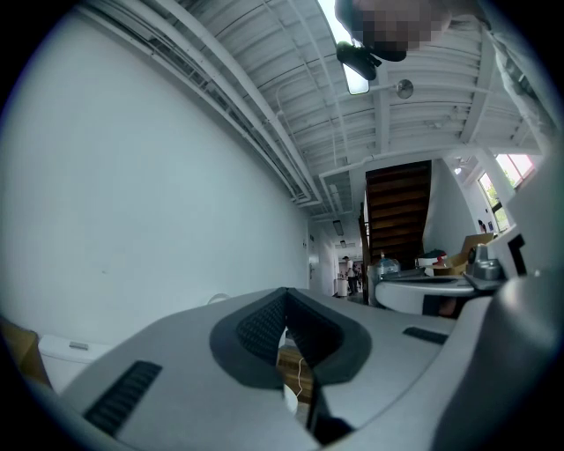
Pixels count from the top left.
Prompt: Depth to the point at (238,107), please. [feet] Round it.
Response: 3 feet.

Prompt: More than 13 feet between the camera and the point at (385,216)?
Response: No.

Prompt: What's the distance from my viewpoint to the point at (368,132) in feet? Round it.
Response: 5 feet.

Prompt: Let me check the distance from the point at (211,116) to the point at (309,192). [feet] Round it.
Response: 6 feet.

